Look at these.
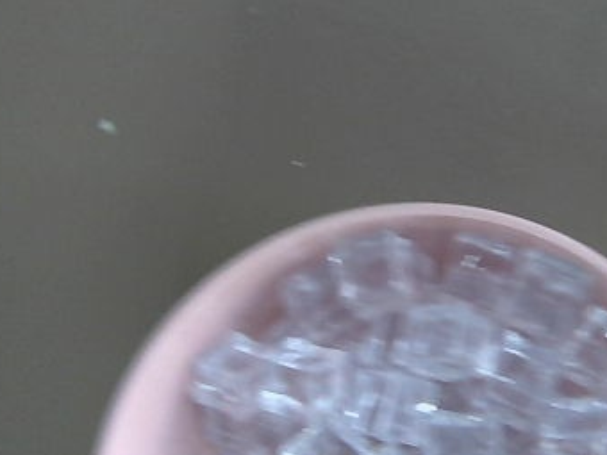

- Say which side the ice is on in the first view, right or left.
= right
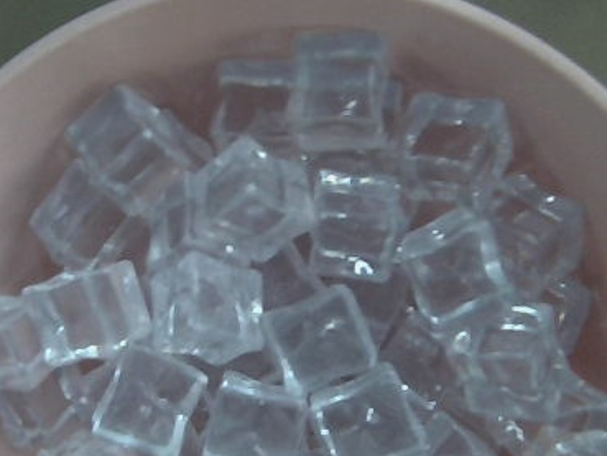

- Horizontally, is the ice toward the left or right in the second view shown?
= left
